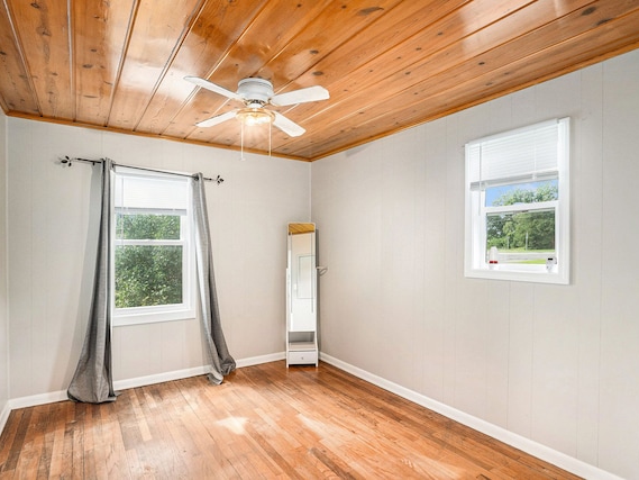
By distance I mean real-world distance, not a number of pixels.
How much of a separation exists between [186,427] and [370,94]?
110 inches

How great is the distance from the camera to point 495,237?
283 cm

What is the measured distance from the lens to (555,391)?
2.43 metres

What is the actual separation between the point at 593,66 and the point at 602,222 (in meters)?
0.91

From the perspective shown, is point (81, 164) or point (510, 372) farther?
point (81, 164)

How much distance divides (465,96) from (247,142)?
2.22m

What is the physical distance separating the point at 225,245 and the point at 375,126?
201cm

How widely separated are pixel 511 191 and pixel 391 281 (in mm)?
1323

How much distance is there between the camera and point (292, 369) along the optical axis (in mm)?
4198

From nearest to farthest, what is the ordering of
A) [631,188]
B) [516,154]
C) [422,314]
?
[631,188] < [516,154] < [422,314]

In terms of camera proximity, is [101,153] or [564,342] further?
[101,153]

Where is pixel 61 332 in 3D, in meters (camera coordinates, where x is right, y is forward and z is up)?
(-2.27, 3.29, -0.81)

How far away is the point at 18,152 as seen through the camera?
3.13 metres

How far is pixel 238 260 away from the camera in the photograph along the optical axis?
13.9ft

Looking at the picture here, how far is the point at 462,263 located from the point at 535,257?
0.52 metres

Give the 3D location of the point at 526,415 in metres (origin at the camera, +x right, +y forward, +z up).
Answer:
(1.38, 2.57, -1.17)

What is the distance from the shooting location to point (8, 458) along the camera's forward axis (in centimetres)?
239

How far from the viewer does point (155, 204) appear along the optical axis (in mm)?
3847

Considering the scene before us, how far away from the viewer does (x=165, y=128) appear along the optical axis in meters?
3.53

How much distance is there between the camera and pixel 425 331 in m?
3.26

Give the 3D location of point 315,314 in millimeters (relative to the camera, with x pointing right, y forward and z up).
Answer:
(-54, 4394, -858)

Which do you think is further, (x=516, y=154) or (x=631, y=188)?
(x=516, y=154)

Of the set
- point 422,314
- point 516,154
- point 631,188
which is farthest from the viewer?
point 422,314
